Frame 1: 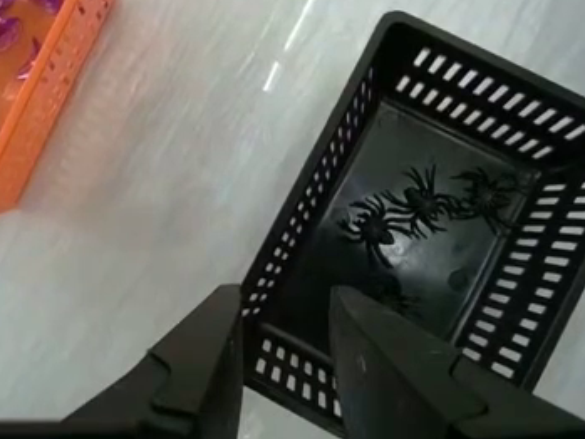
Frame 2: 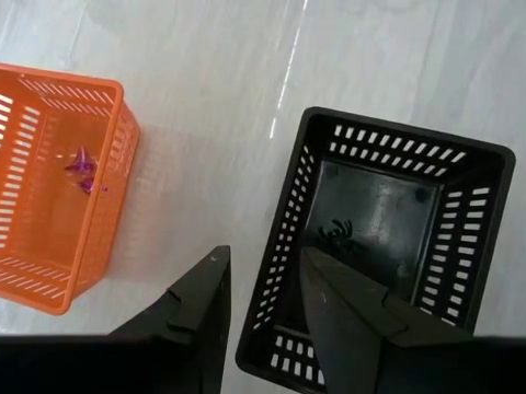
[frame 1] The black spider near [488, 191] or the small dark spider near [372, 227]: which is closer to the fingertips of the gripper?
The small dark spider
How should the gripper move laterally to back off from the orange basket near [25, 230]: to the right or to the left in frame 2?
Right
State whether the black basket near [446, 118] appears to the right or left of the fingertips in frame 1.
Right
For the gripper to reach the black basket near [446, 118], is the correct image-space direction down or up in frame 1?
Up
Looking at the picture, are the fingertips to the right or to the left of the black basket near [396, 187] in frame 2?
Left
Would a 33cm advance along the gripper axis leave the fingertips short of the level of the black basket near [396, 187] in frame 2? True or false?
False
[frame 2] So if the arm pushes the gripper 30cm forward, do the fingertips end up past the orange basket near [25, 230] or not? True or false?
True
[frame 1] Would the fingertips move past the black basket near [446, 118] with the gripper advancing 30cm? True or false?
True
